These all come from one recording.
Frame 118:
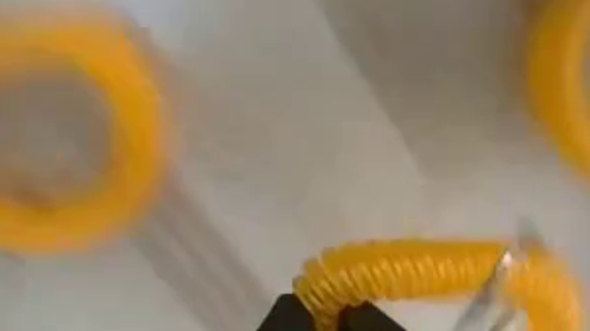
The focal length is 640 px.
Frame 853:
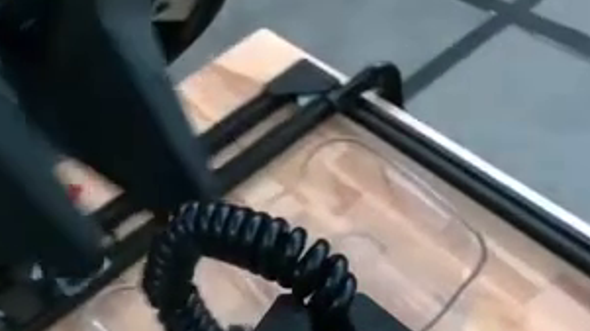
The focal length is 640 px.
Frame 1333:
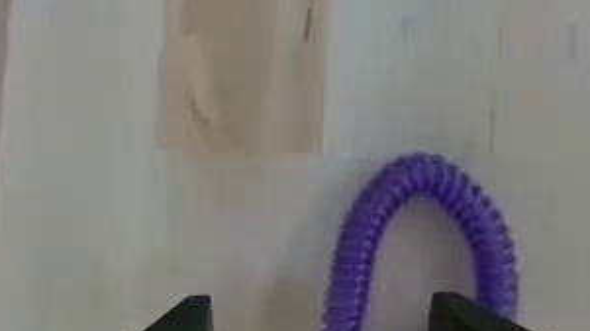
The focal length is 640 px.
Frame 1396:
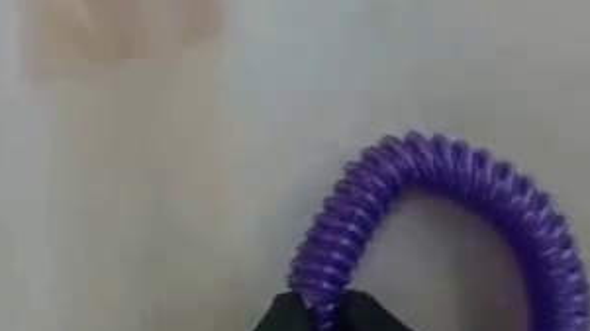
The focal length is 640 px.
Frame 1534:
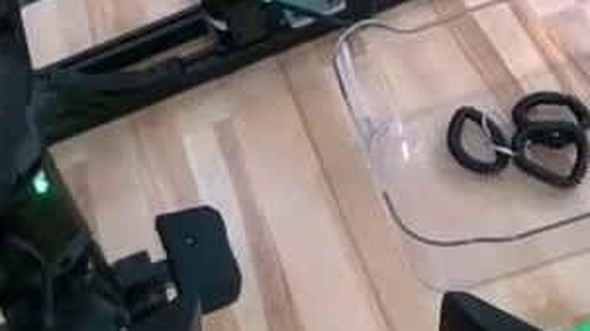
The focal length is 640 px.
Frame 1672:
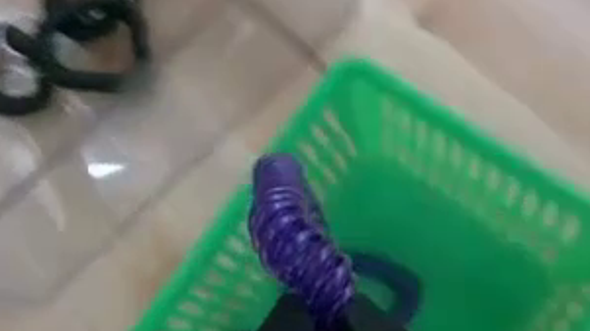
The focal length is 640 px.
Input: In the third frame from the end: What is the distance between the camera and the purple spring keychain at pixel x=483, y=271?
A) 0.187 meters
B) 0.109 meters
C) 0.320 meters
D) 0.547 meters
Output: B
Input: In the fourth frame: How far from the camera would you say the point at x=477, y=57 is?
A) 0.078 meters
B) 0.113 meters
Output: B
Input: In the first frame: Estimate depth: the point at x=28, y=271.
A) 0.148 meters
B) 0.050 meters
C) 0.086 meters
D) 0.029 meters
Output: A
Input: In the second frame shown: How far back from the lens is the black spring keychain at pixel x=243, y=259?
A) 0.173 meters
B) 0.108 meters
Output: B
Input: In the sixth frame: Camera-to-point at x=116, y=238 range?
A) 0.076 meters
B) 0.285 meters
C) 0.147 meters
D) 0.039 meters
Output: B
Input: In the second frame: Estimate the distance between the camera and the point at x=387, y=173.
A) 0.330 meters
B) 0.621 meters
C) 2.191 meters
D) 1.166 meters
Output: B
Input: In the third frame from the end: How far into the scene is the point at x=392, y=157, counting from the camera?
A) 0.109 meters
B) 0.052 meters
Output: A
